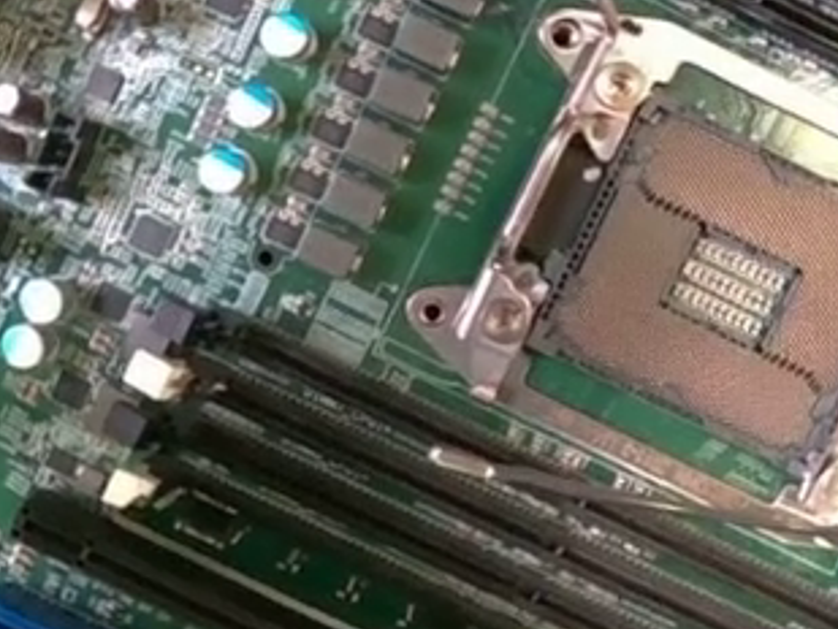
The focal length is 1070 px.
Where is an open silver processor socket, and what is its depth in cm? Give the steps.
Pixel: (730, 280)
Edge pixels: (643, 487), (834, 85)
Apparent span = √((834 − 643)² + (487 − 85)²) = 445 px
Real span ≈ 8.2 cm
Depth = focal length × real span ÷ apparent span = 1070 × 8.2 ÷ 445 = 19.7 cm
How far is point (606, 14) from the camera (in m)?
0.184
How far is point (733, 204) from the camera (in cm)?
19.6
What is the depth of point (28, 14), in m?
0.199
